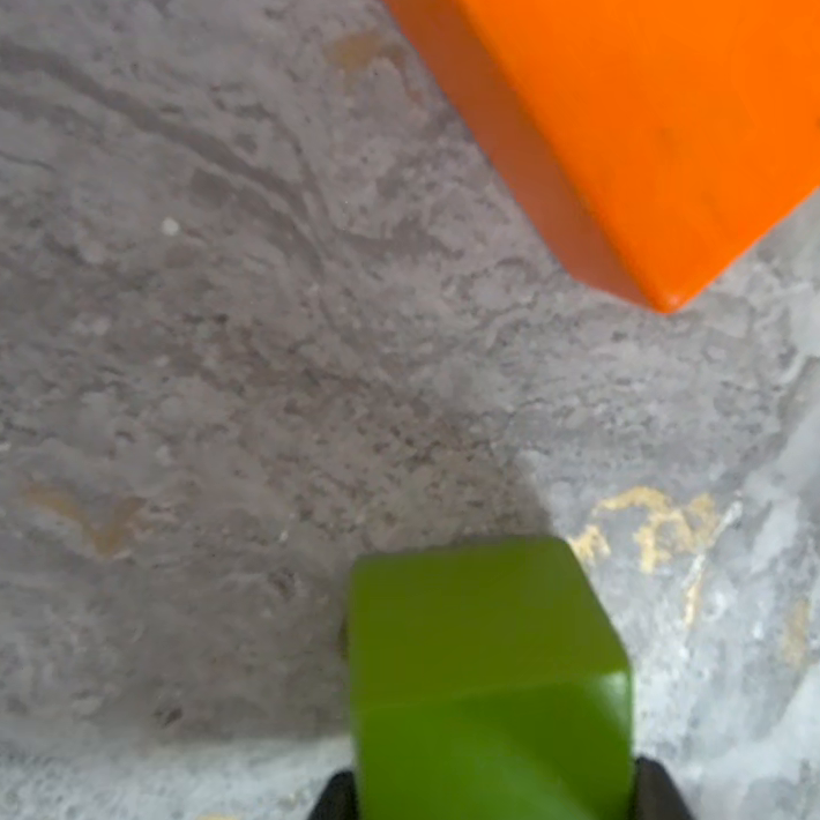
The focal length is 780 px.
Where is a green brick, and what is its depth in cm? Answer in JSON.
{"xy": [489, 670], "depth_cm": 8.1}
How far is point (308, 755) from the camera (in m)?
0.107
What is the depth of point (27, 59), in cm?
8.1
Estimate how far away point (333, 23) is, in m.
0.087
